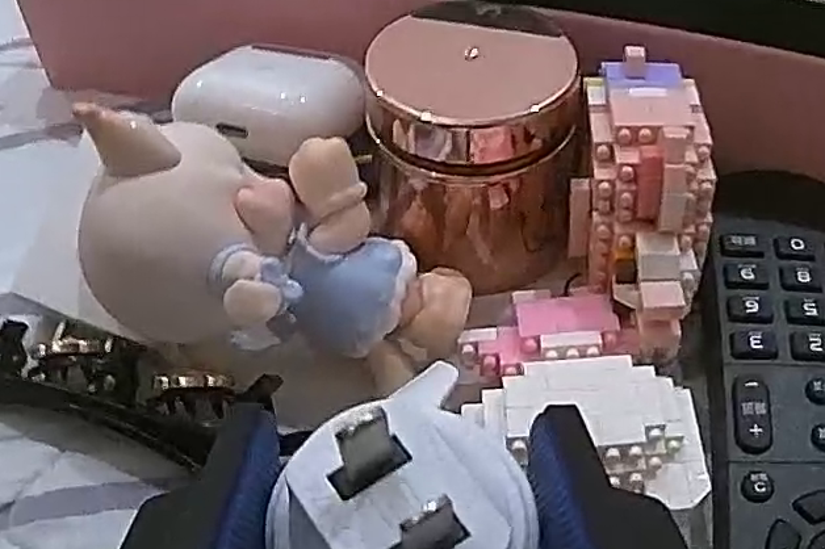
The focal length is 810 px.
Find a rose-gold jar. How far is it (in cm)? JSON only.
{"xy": [474, 88], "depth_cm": 16.0}
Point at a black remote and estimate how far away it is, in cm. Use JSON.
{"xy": [817, 490], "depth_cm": 12.9}
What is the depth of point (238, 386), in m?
0.156
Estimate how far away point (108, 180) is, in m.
0.140
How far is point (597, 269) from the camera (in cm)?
16.0
